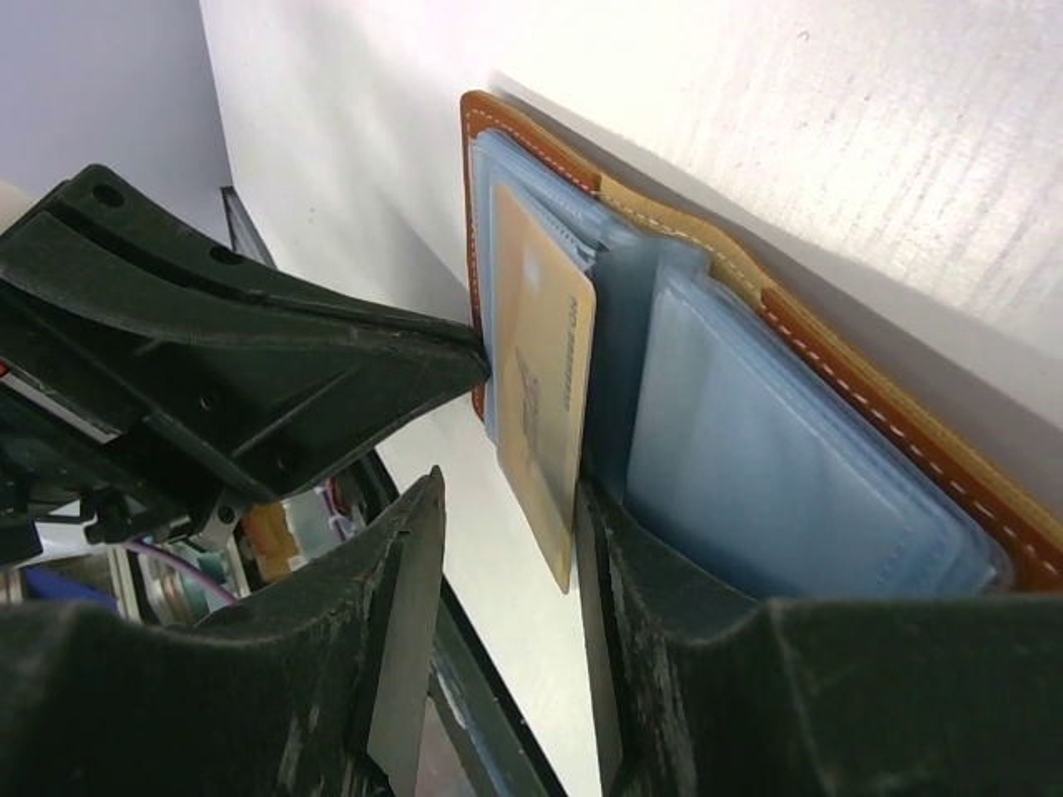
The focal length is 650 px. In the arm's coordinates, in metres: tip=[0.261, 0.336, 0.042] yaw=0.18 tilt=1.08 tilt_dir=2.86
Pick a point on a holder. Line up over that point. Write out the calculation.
Holder: at (864, 391)
Spot straight below the gripper: (543, 476)
Offset right in the picture ~ 0.067 m
Offset up in the picture ~ 0.048 m
Picture right, in the arm's axes = (cos(yaw), sin(yaw)) = (cos(0.18), sin(0.18)) = (0.984, 0.179)
Picture up, in the arm's axes = (-sin(yaw), cos(yaw)) = (-0.179, 0.984)
Move = offset right * picture right + offset up * picture up = 0.067 * (0.984, 0.179) + 0.048 * (-0.179, 0.984) = (0.057, 0.059) m
Goal = tip + move = (0.261, 0.336) + (0.057, 0.059) = (0.318, 0.395) m
Length of the move = sqrt(0.057**2 + 0.059**2) = 0.082 m
Lined up to begin with (within 0.02 m)? 0.082 >= 0.02, so no
